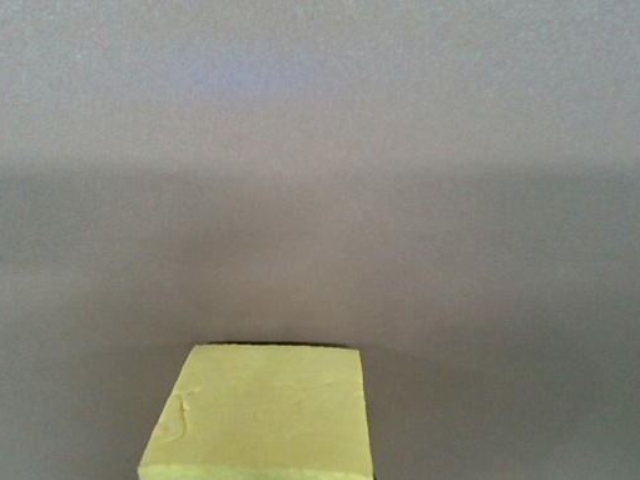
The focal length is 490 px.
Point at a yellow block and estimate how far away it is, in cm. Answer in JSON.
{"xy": [256, 469], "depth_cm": 11.3}
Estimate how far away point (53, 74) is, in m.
0.140
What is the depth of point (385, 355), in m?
0.178
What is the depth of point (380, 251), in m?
0.163
